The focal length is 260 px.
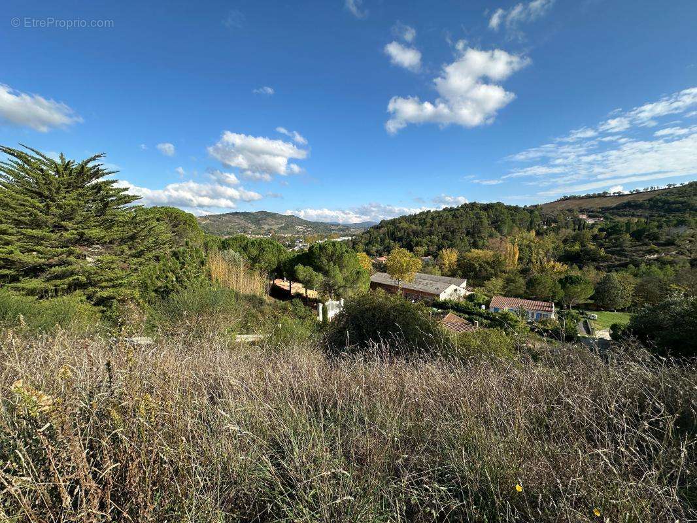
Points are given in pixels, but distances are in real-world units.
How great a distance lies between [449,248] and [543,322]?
3793cm

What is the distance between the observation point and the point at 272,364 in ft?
10.8

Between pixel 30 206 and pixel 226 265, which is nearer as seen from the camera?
pixel 30 206

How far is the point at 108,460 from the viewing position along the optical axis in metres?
1.14

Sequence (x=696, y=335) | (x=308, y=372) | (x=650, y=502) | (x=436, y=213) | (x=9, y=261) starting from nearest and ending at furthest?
1. (x=650, y=502)
2. (x=308, y=372)
3. (x=696, y=335)
4. (x=9, y=261)
5. (x=436, y=213)

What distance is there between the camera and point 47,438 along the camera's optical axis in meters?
1.08

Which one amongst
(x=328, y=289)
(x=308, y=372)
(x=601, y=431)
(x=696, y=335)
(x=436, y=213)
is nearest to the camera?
(x=601, y=431)

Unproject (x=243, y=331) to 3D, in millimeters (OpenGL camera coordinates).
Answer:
(-2849, -1909, -7059)

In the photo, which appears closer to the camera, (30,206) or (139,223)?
(30,206)

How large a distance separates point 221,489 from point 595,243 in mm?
60716

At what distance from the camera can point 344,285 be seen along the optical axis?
1706 centimetres

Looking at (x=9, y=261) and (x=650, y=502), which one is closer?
(x=650, y=502)

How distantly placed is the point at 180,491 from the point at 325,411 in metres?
1.39

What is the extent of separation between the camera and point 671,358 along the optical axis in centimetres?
288

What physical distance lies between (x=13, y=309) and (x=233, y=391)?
5347 millimetres

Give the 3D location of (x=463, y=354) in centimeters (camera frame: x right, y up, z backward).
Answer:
(221, -178, -497)

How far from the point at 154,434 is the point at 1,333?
451 centimetres

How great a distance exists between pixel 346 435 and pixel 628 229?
64.6 metres

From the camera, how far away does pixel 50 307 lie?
5453 mm

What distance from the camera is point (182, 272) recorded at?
354 inches

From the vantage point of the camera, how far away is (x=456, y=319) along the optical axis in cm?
1714

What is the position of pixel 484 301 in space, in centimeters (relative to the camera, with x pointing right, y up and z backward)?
(1418, -418, -2705)

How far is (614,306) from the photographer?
2648cm
